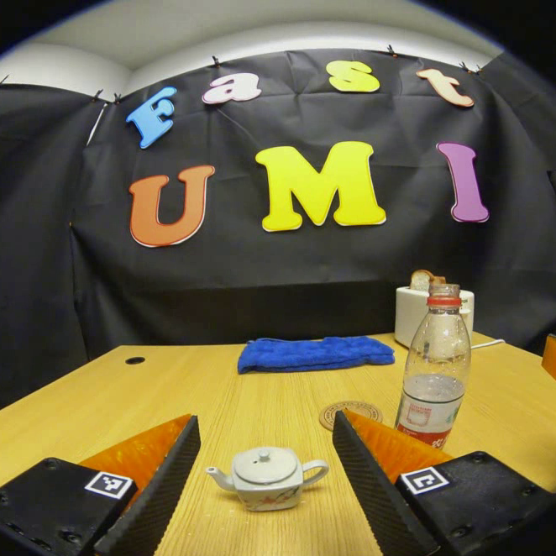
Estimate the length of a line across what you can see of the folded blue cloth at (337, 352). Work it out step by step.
Physical size ~ 33.3 cm
Edges: (240, 356), (393, 351)
Size in pixels = sqrt((393 - 240)**2 + (356 - 351)**2) = 153 px
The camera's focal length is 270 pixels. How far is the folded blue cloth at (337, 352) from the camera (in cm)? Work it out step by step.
Distance from the camera = focal length * physical size / size in pixels = 270 * 33.3 / 153 = 58.8 cm
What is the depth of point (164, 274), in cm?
75.0
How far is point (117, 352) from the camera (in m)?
0.679
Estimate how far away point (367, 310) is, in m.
0.681
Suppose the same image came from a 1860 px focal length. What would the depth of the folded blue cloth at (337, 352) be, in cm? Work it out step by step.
Distance from the camera = focal length * physical size / size in pixels = 1860 * 33.3 / 153 = 404.8 cm
